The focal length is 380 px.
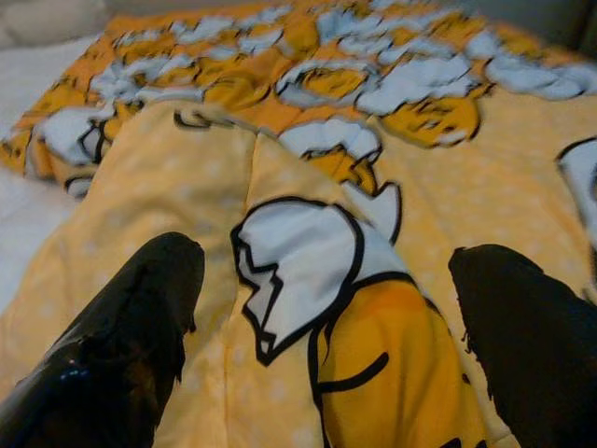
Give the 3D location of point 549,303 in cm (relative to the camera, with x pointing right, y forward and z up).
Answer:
(4.6, 6.9, -1.5)

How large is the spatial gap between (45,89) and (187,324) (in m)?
0.877

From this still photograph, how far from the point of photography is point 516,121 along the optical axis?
0.430 m

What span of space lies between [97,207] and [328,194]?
0.539 ft

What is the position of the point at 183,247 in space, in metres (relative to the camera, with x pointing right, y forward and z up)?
(-0.029, 0.094, -0.007)

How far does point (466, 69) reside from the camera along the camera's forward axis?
56.3 centimetres

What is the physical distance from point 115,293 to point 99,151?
37.6 cm

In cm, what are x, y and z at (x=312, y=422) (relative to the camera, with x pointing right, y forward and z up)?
(0.6, 18.8, -10.1)

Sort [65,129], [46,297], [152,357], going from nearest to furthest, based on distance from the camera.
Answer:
[152,357], [46,297], [65,129]

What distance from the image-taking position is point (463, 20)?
0.773 metres

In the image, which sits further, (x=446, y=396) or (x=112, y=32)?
(x=112, y=32)

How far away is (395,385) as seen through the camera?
20.5 centimetres

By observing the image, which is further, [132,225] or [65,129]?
[65,129]

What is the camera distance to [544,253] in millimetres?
298

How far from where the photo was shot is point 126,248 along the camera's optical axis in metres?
0.248

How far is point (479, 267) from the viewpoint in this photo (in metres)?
0.092

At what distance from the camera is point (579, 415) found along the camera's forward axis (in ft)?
0.198

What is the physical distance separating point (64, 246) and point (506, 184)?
1.224ft

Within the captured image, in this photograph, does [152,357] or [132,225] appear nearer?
[152,357]

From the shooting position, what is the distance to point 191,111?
285 mm

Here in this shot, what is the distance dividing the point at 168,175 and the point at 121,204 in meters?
0.038

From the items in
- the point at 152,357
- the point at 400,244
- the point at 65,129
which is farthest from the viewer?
the point at 65,129

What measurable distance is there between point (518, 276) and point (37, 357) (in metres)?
0.272
